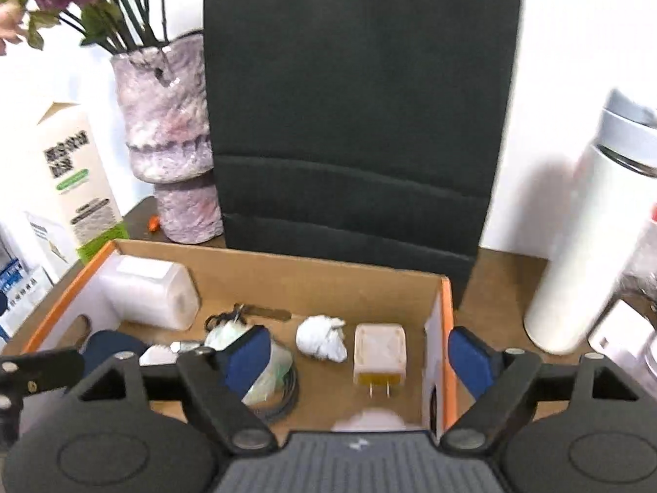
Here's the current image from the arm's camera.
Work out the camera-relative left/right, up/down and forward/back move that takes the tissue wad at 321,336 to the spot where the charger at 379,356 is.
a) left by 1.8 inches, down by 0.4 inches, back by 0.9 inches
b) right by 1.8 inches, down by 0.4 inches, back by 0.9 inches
b) right by 1.8 inches, down by 0.4 inches, back by 0.9 inches
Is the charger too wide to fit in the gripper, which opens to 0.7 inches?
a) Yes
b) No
a) Yes
